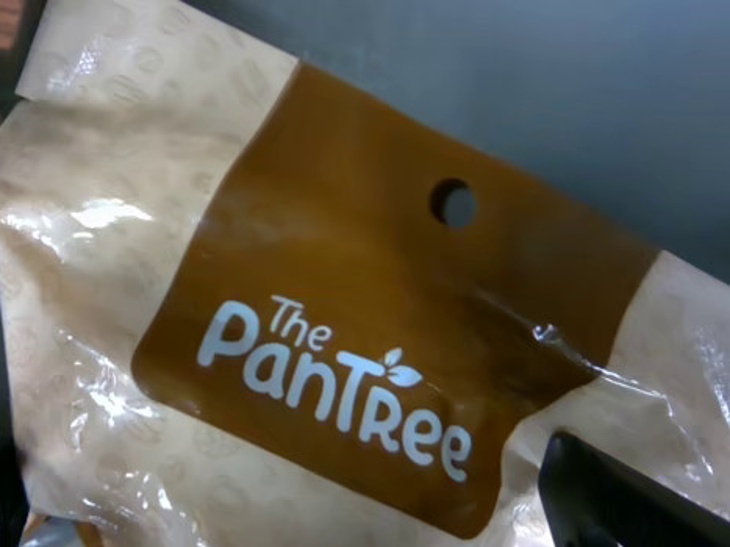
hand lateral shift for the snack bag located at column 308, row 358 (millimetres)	right by 4
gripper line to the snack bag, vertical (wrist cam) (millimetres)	up by 23
